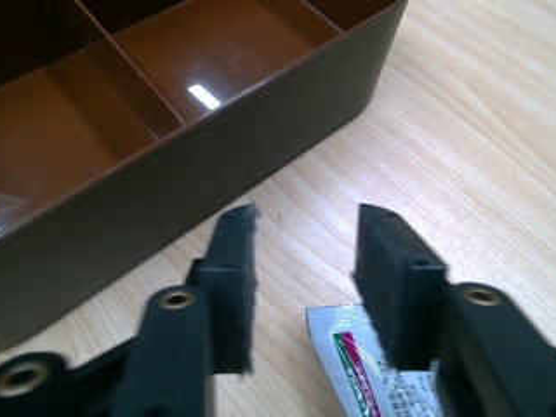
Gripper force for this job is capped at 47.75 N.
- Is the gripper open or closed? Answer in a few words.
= It is open.
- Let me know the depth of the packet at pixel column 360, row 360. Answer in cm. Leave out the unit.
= 13.5
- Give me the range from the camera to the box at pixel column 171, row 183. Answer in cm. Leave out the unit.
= 12.7
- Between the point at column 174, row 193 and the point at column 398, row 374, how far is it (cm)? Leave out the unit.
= 10.2
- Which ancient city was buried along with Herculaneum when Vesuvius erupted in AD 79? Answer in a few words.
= Pompeii
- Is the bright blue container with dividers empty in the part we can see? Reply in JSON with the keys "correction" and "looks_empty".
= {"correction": "The container with dividers is brown, not bright blue.", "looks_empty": true}
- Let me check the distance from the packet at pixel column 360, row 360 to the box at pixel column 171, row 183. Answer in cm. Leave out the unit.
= 9.1
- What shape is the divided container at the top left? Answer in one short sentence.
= It looks like a rectangular box with rounded corners.
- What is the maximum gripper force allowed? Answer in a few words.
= 47.75 N
